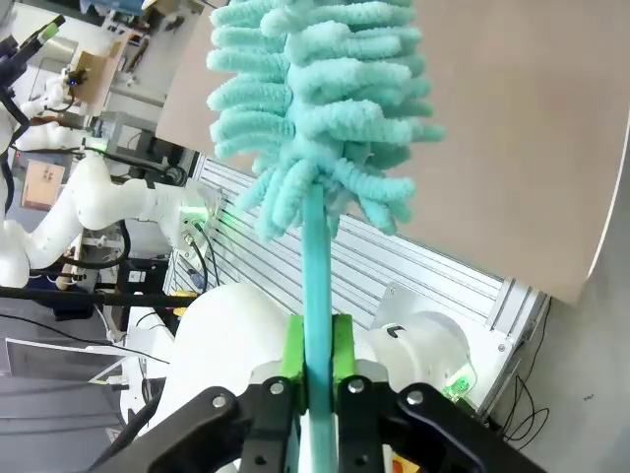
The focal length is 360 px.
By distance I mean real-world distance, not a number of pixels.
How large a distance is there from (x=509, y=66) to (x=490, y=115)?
0.08 metres

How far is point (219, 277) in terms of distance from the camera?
0.97m

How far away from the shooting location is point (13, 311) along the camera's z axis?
312.2 cm

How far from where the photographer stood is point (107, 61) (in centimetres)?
195.2

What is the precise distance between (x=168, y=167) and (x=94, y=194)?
1779 mm

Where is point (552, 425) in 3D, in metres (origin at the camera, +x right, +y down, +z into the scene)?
(0.789, 0.602, 0.886)

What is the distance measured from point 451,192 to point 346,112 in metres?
0.37

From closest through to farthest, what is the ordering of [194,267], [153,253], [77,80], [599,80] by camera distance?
[599,80], [194,267], [77,80], [153,253]

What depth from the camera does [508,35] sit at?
0.37m

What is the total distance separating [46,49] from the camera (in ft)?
12.49

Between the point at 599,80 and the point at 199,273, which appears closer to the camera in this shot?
the point at 599,80

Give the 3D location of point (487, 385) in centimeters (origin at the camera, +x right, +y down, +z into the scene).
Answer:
(26.4, 21.7, 47.2)

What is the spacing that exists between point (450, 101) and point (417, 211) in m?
0.16

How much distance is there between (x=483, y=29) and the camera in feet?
1.31

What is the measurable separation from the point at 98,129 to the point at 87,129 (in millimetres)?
90

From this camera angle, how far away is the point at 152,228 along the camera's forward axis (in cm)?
254.0

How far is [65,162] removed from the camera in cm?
262.4

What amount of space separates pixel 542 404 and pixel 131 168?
2.81 meters

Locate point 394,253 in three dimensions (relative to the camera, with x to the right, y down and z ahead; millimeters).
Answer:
(139, 17, 617)

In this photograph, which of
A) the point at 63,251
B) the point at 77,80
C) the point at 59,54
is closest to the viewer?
the point at 63,251

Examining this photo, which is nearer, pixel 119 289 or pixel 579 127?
pixel 579 127

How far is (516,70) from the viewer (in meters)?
0.37

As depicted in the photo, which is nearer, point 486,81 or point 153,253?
point 486,81
